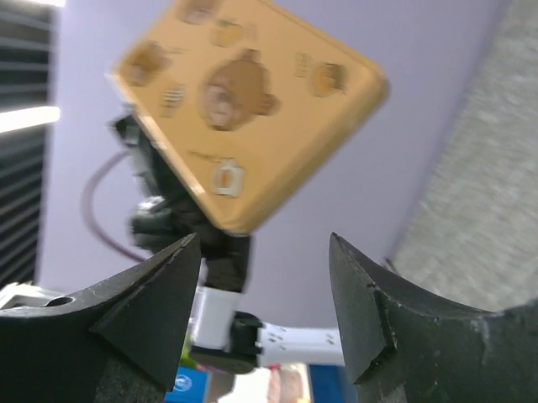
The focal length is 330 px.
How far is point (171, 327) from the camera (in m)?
0.108
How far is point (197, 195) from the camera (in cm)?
18.7
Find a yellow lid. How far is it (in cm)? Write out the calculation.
Location: (245, 96)
Edge pixels: (169, 163), (306, 23)
Apparent size = √((306 − 169)² + (163 − 23)²) = 196 px
True size ≈ 11.6 cm
Distance from the camera = focal length × true size / apparent size = 330 × 11.6 / 196 = 19.5 cm
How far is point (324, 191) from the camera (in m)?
0.805
